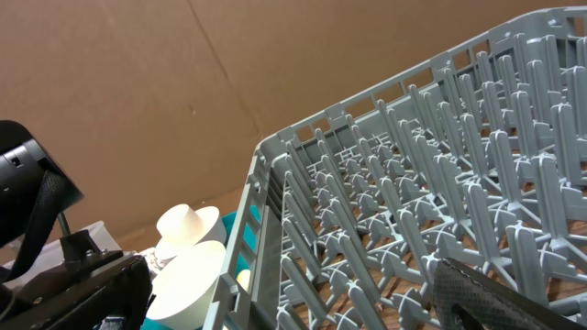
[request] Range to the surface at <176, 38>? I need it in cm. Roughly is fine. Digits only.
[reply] 55
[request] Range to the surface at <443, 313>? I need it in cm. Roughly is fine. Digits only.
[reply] 9
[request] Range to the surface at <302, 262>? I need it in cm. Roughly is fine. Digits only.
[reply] 35
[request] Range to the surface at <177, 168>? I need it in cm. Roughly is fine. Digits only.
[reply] 69
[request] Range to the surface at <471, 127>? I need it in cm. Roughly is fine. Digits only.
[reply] 33
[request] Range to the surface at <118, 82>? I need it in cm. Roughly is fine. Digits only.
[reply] 60
